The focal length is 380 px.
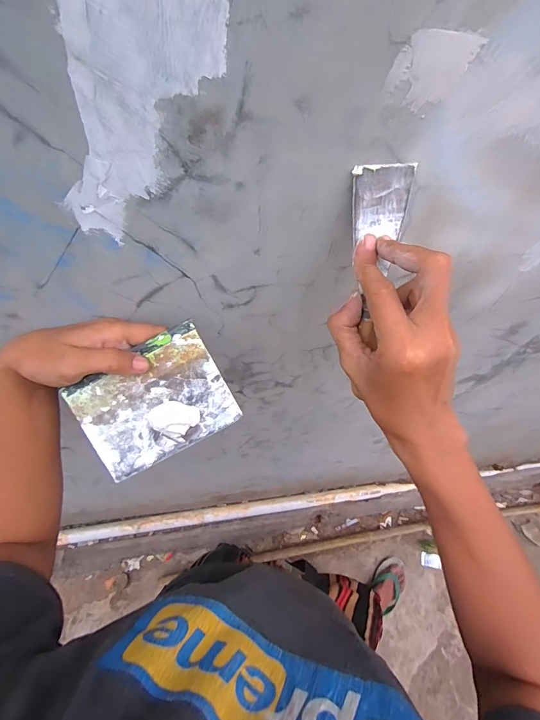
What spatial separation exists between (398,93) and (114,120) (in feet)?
0.465

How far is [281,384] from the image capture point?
49.4 cm

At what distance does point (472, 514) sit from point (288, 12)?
1.005 ft

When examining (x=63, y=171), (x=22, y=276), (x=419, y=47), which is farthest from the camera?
(x=22, y=276)

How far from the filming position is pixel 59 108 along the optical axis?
17.5cm

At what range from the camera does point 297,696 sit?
0.790 ft

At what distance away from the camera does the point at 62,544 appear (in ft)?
4.158

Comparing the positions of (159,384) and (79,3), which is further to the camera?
(159,384)

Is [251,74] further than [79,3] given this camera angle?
Yes

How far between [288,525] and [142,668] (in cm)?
117.4

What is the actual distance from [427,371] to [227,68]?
0.185 meters

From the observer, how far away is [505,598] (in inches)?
10.39

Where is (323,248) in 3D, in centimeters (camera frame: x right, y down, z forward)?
(4.0, -8.3, 28.0)

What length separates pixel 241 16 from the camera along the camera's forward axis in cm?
15.5

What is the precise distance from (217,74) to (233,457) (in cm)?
70.8

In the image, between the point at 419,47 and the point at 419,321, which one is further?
the point at 419,321

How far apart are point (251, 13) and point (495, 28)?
0.111 metres

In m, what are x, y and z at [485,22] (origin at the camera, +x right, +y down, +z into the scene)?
(0.096, -0.151, 0.169)

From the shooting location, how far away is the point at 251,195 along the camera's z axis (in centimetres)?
23.2

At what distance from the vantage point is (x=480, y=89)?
19.5 cm

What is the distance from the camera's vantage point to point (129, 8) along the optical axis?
0.148 m

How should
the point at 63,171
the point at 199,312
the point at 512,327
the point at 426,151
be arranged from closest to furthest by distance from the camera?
1. the point at 63,171
2. the point at 426,151
3. the point at 199,312
4. the point at 512,327

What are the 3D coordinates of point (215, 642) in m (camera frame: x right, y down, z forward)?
(-0.037, 0.194, 0.260)
